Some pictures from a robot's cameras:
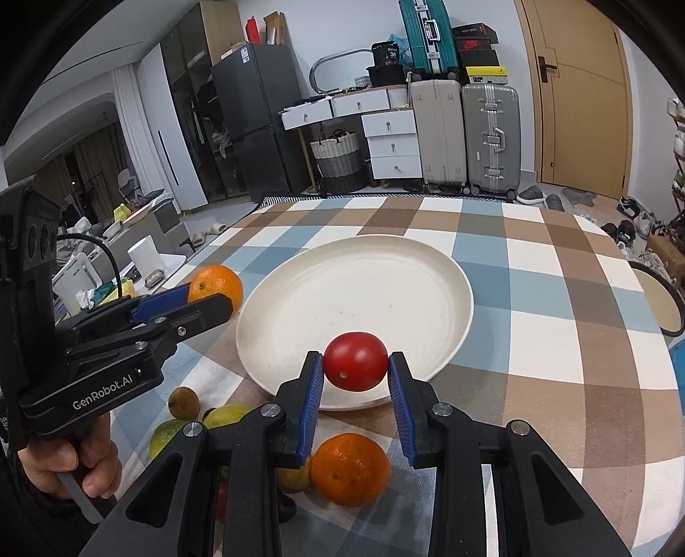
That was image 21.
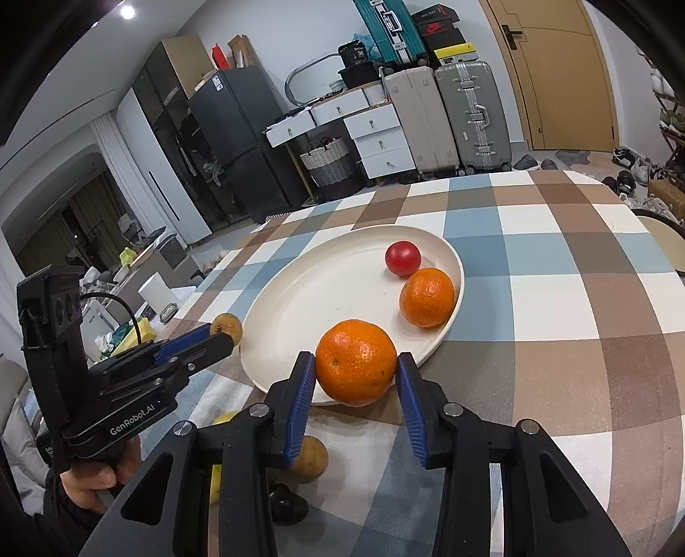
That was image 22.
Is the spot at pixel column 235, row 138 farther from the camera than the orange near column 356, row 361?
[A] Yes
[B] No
[A] Yes
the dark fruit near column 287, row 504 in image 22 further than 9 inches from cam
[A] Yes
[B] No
[B] No
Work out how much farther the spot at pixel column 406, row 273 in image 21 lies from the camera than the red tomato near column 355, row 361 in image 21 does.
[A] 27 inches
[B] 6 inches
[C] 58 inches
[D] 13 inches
[B] 6 inches
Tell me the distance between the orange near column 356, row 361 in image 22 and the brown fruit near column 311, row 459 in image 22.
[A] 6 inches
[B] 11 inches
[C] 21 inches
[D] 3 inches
[D] 3 inches
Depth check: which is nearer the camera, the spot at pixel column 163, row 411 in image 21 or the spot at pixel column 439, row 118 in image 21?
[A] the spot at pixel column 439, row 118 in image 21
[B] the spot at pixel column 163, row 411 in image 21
[B] the spot at pixel column 163, row 411 in image 21
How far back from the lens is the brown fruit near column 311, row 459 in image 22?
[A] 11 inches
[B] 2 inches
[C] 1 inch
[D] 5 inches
[D] 5 inches
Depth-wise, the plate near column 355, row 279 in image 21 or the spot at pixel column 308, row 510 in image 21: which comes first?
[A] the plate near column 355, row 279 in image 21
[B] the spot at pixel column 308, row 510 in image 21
[B] the spot at pixel column 308, row 510 in image 21
